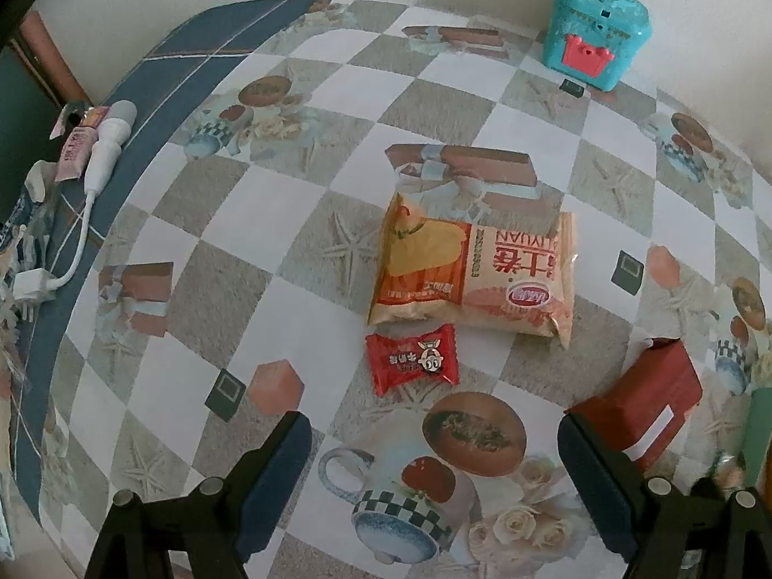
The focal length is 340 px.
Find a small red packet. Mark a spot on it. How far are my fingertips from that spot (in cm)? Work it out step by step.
Where the fingertips would meet: at (431, 412), depth ≈ 13.1 cm
Small red packet: at (394, 361), depth ≈ 15.9 cm
Ahead = object depth - fingertip depth = 15.9 - 13.1 = 2.8 cm
Right of the fingertips ≈ -1.7 cm
Down from the fingertips ≈ -1.7 cm
Straight-line distance = sqrt(ahead^2 + right^2 + down^2) = sqrt(2.8^2 + (-1.7)^2 + (-1.7)^2) = 3.7 cm
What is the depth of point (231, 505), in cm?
6.2
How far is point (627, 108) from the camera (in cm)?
22.6
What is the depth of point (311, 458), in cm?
15.6
